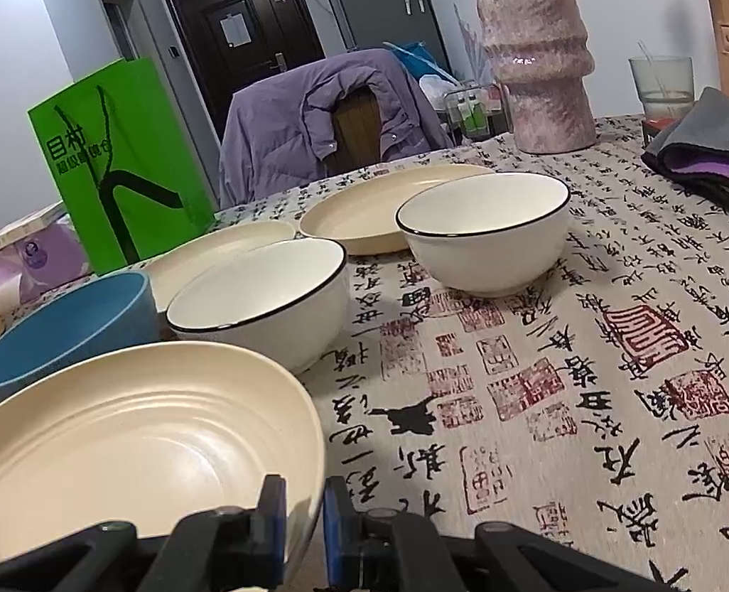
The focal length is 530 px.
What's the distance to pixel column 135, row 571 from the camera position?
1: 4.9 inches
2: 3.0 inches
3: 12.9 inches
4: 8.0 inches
2

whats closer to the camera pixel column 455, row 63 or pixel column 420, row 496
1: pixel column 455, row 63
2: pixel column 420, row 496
2

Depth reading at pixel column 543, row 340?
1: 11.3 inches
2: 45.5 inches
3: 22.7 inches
1

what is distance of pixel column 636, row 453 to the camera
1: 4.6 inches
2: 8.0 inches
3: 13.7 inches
2

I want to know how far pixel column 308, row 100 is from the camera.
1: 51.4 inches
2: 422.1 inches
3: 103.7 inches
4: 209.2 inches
1

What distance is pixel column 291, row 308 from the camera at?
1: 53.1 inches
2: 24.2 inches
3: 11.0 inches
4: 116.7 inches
3

